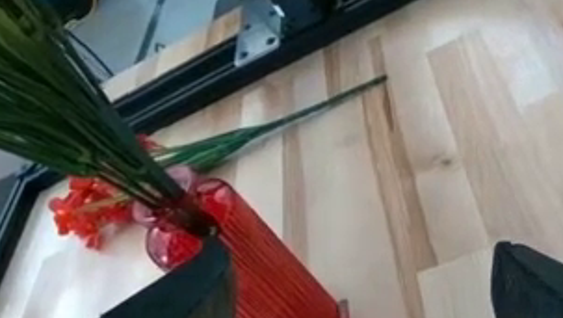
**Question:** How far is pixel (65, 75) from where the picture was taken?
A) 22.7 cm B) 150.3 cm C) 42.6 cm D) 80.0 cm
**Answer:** A)

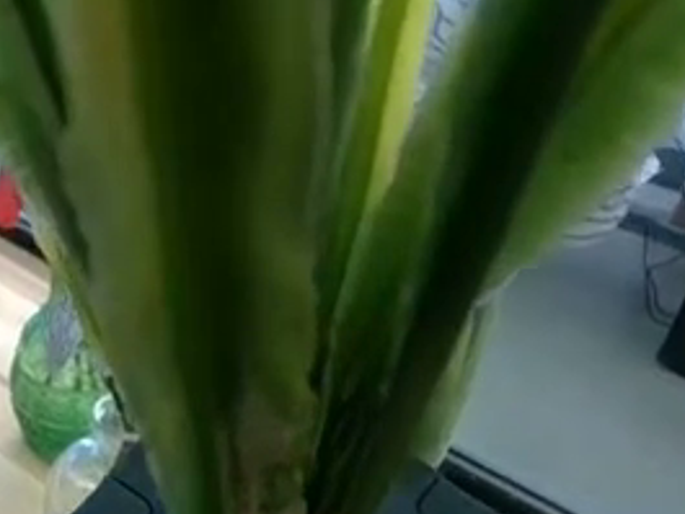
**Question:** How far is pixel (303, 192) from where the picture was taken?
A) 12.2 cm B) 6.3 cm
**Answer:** B)

